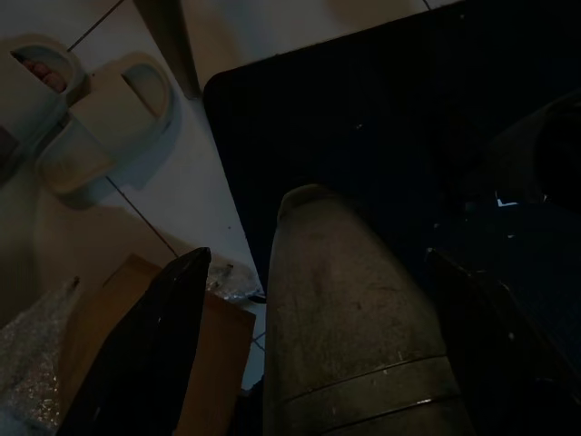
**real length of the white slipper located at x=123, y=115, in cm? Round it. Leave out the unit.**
25

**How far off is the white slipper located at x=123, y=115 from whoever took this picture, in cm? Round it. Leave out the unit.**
54

